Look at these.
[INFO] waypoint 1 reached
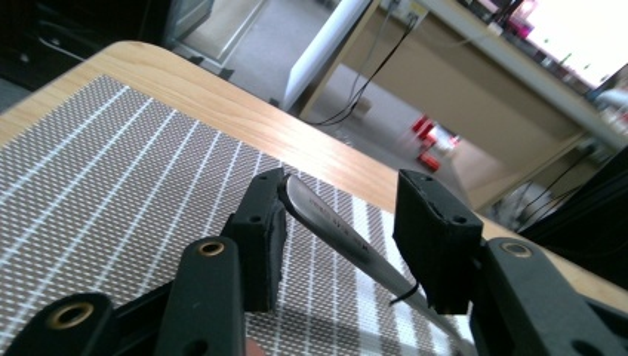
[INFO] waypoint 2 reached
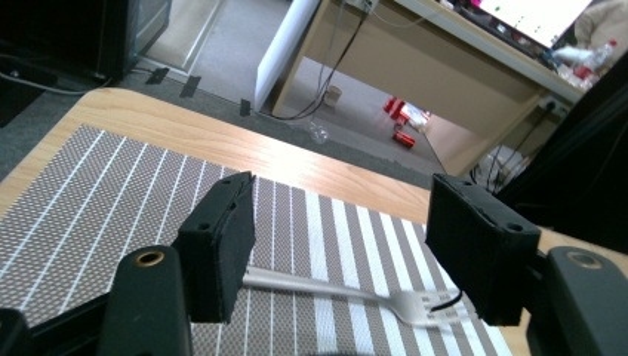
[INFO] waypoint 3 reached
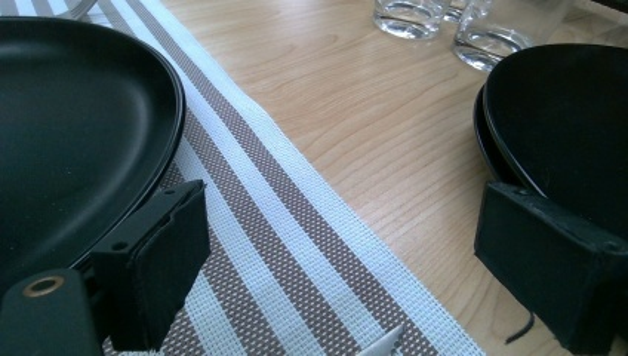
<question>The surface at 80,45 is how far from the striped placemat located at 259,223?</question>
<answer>about 16.3 centimeters</answer>
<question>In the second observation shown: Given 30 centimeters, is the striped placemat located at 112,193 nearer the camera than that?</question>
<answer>yes</answer>
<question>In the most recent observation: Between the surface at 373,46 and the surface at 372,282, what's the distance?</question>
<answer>about 20.8 centimeters</answer>
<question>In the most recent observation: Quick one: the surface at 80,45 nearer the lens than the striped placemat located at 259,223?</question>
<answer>no</answer>
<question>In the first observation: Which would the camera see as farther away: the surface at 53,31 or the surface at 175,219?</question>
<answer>the surface at 53,31</answer>
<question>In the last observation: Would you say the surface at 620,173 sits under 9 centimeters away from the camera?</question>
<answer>no</answer>
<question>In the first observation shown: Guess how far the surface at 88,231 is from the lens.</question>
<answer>about 11.1 centimeters</answer>
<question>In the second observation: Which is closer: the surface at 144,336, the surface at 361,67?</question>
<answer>the surface at 144,336</answer>
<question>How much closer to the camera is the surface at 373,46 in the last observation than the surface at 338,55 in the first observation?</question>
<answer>106.9 centimeters</answer>
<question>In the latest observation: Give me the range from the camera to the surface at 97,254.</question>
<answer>about 6.0 centimeters</answer>
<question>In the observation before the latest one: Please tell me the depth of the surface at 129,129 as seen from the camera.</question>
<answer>about 21.2 centimeters</answer>
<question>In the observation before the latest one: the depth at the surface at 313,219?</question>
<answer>about 22.8 centimeters</answer>
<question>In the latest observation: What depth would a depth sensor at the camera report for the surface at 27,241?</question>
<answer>about 12.5 centimeters</answer>
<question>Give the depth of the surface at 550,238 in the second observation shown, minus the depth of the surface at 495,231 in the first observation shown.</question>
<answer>10.9 centimeters</answer>
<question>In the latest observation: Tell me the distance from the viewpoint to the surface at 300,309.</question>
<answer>about 12.2 centimeters</answer>
